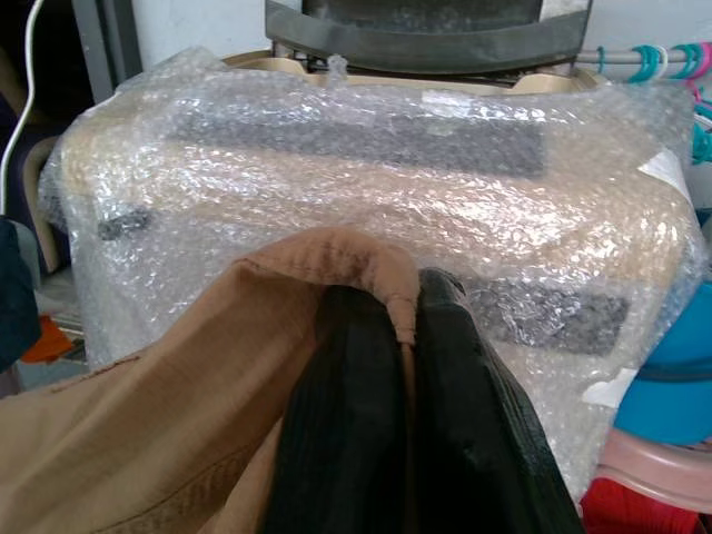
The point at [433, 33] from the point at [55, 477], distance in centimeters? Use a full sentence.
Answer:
The vector from the point at [433, 33] to the point at [55, 477] has a length of 65 cm.
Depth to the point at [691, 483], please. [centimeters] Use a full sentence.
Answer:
The z-distance from the camera to the point at [691, 483] is 57 cm.
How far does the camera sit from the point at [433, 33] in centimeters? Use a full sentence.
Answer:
Seen from the camera, the point at [433, 33] lies at a depth of 62 cm.
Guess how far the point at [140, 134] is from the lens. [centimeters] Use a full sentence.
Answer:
The point at [140, 134] lies at roughly 38 cm from the camera.
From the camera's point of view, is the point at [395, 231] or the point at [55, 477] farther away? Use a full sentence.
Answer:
Between the point at [55, 477] and the point at [395, 231], the object deeper in the scene is the point at [395, 231].
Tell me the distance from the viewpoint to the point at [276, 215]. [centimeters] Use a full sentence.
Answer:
The distance from the camera to the point at [276, 215] comes out to 34 cm.
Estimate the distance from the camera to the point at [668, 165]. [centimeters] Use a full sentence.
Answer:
Measured from the camera, the point at [668, 165] is 29 cm away.
